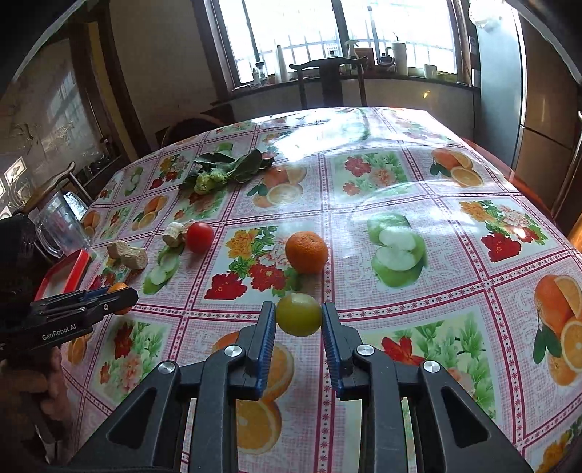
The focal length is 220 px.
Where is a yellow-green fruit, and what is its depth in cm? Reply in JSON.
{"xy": [298, 311], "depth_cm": 11.0}
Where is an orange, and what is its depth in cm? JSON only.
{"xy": [306, 248], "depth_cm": 16.9}
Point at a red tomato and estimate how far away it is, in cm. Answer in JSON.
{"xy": [200, 234], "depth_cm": 22.1}
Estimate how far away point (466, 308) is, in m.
0.117
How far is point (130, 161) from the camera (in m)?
1.280
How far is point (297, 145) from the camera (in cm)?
33.8
